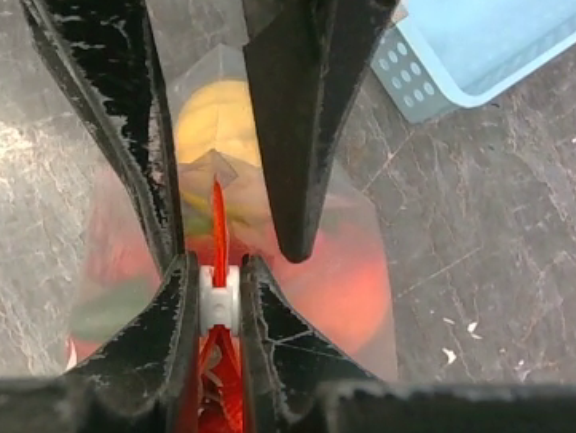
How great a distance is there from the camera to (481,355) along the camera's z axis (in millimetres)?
433

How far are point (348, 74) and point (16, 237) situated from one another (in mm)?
299

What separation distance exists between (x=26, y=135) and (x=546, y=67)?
0.370 metres

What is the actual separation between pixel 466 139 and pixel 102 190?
25.2 centimetres

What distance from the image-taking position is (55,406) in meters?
0.033

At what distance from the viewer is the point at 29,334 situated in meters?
0.364

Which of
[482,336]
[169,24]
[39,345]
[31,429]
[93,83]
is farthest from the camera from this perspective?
[482,336]

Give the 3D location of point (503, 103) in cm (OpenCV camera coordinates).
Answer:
(15.3, -8.1, 45.8)

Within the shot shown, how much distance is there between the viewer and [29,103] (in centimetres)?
37.8

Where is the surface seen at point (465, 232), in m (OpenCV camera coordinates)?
(0.120, 0.011, 0.440)

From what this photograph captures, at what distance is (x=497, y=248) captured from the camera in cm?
44.4

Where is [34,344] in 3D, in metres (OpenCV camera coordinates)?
(-0.153, 0.077, 0.364)

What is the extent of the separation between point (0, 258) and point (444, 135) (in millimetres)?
305

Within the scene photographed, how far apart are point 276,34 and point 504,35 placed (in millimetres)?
364

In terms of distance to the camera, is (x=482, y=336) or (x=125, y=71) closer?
(x=125, y=71)

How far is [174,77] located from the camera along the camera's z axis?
0.402m

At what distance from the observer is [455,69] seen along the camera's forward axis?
1.465ft

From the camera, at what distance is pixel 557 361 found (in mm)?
446

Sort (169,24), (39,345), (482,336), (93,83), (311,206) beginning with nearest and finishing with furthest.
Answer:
(93,83)
(311,206)
(39,345)
(169,24)
(482,336)

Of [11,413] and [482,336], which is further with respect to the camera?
[482,336]

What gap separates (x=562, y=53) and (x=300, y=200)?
15.55 inches

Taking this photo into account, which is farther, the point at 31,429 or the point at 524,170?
the point at 524,170

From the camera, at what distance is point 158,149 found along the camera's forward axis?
0.127 metres
